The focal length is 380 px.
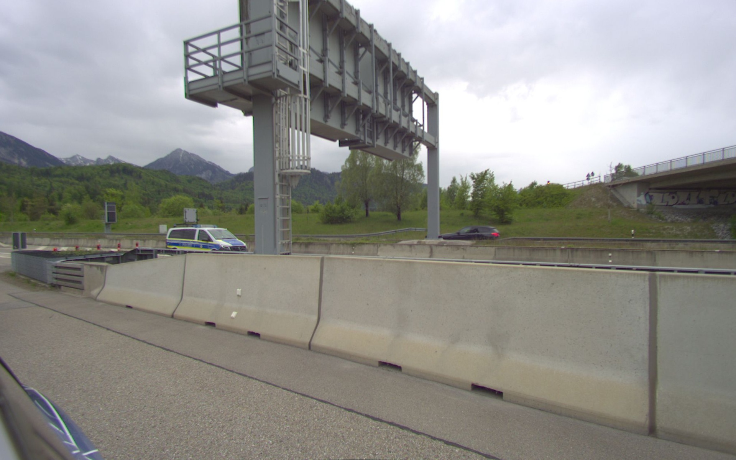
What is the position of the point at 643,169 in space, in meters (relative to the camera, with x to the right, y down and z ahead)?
(36.42, -7.44, 49.65)

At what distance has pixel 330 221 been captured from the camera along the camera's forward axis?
5544 centimetres

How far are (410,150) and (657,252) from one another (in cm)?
1247

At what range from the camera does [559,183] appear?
62625mm

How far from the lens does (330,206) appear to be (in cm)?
5557

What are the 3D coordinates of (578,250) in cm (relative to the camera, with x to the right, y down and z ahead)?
(1070, 105, 1893)

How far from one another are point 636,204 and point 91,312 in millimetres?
62067

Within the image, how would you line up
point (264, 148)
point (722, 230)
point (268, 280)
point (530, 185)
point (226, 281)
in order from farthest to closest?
point (530, 185) → point (722, 230) → point (264, 148) → point (226, 281) → point (268, 280)

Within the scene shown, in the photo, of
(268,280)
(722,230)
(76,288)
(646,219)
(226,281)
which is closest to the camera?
(268,280)

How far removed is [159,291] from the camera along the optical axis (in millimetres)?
7560

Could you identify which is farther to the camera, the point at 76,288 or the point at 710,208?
the point at 710,208

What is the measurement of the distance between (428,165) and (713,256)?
1382cm

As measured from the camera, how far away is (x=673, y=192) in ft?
165

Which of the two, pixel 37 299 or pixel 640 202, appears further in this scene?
pixel 640 202

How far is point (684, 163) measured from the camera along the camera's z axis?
42405 mm

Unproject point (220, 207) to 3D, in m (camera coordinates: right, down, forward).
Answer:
(-24.59, -3.50, 66.27)

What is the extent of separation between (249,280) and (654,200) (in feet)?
201

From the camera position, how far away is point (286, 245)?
9.74m

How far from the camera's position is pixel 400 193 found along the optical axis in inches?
2055

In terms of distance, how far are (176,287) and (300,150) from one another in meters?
4.08

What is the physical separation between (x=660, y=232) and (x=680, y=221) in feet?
26.4

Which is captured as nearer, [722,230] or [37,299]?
[37,299]

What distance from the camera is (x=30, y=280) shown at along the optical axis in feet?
46.5
